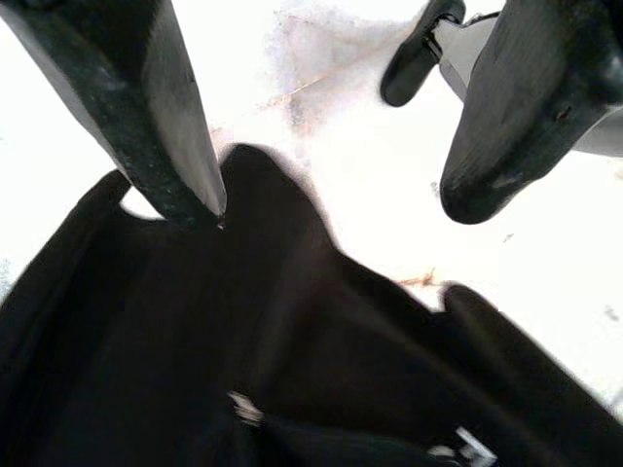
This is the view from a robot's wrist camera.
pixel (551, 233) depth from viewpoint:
885 mm.
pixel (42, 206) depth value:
700 mm.
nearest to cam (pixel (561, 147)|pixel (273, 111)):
Pixel (561, 147).
